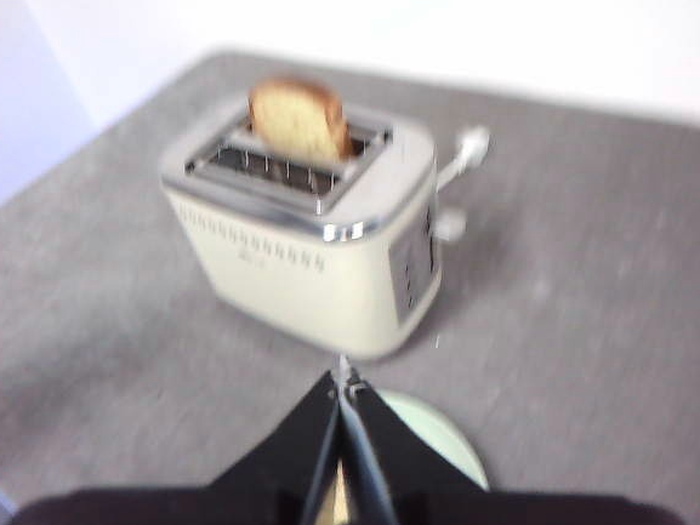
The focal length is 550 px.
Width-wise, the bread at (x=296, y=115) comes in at 68 millimeters.
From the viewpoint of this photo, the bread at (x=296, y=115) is 493 millimeters away.
